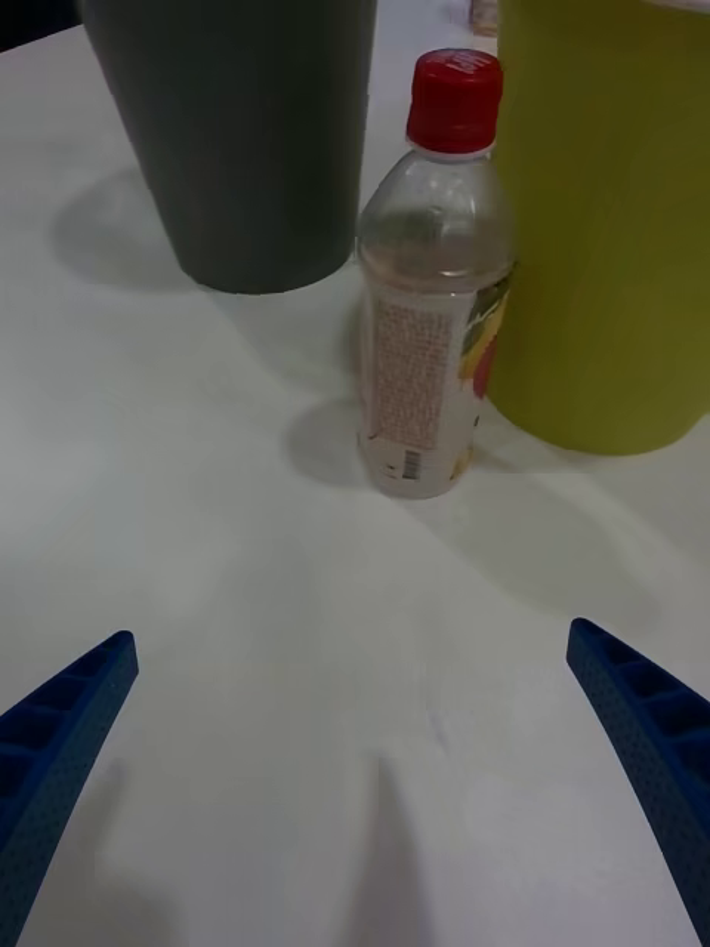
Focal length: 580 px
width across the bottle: 5.8 centimetres
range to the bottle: 22.0 centimetres
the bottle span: 20.8 centimetres
